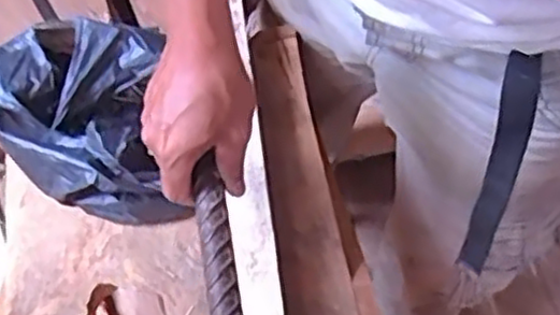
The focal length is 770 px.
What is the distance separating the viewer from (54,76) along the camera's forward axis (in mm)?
669

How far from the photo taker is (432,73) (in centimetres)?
61.3

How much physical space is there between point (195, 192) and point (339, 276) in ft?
0.565

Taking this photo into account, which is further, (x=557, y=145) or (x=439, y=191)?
(x=439, y=191)

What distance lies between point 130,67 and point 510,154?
32.5 centimetres

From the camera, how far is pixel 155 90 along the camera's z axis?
0.534 m

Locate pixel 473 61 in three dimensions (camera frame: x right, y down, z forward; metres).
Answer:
(0.134, -0.066, 0.539)

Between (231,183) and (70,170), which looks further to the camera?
(70,170)

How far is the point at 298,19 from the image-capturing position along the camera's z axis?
0.748m

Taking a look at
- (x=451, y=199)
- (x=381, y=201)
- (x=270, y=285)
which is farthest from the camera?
(x=381, y=201)

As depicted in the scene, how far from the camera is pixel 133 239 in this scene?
686mm

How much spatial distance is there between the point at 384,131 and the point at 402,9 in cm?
87.0

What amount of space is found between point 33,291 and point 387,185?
0.782 m

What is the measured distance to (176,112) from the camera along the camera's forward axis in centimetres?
52.7

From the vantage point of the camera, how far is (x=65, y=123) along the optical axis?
2.165 ft

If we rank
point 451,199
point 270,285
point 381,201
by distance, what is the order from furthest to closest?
point 381,201 → point 451,199 → point 270,285

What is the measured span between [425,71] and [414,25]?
0.488 feet

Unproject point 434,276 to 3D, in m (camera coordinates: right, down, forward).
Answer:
(0.162, 0.125, 0.817)

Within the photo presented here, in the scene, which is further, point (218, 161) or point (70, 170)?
point (70, 170)

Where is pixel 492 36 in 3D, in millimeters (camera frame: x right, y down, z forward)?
(121, -69, 443)

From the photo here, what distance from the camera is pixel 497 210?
63.7 centimetres

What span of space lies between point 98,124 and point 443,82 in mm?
282

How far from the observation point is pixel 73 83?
0.663 m
